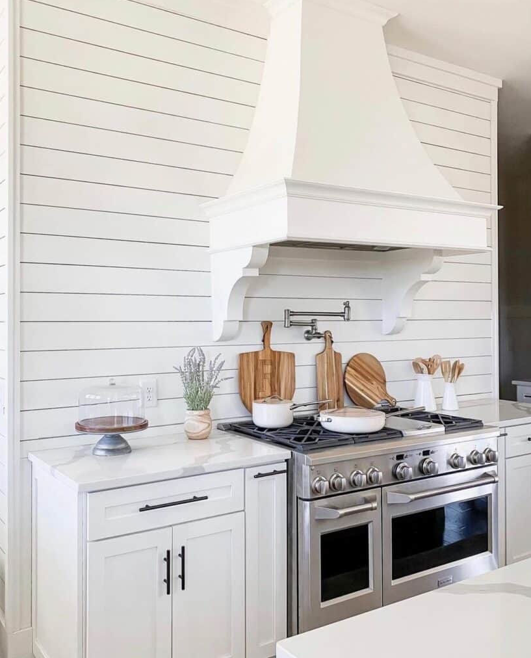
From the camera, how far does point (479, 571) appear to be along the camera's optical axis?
279cm

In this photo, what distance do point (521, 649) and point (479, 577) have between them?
306 mm

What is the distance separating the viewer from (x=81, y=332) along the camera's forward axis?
8.14ft

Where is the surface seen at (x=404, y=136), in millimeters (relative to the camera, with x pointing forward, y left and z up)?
(2838, -627, 870)

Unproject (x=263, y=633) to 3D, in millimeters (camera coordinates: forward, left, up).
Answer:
(2275, 7, -1103)

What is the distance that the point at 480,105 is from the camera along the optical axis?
3.81m

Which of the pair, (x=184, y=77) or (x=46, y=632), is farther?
(x=184, y=77)

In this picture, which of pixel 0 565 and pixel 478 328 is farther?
pixel 478 328

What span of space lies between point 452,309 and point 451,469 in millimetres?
1265

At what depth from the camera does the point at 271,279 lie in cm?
299

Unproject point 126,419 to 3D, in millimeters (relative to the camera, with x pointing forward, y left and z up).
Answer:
(2364, 523, -339)

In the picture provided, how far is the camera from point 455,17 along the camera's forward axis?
304 centimetres

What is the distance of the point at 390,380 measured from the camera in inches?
134

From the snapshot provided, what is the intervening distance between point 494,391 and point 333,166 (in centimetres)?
204

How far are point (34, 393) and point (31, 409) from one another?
6cm

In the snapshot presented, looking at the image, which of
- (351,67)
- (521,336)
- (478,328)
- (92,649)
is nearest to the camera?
(92,649)

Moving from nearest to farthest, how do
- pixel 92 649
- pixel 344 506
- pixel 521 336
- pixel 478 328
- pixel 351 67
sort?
pixel 92 649 < pixel 344 506 < pixel 351 67 < pixel 478 328 < pixel 521 336

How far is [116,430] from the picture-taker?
2257 millimetres

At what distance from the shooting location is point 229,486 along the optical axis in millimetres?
2227

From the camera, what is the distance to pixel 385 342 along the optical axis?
340 cm

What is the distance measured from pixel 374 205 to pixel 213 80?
0.94 meters

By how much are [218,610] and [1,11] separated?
2387 millimetres

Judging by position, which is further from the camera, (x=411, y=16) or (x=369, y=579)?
(x=411, y=16)
